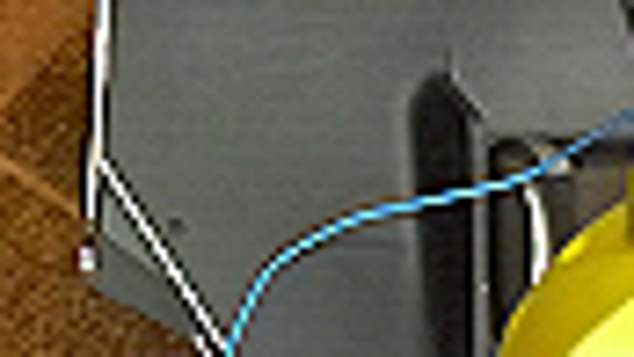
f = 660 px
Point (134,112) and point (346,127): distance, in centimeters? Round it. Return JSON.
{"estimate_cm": 14}
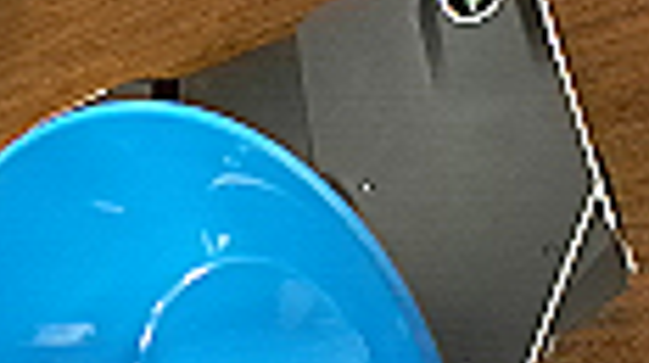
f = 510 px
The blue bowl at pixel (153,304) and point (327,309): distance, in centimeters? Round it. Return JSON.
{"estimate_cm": 7}
